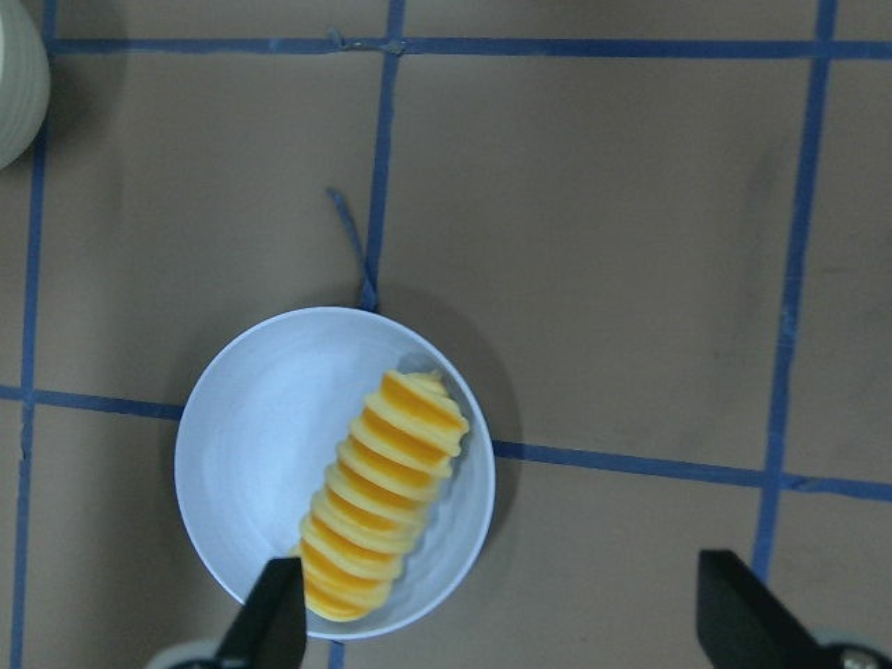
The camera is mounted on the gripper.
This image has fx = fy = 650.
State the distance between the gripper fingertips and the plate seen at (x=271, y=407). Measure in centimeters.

Approx. 28.6 cm

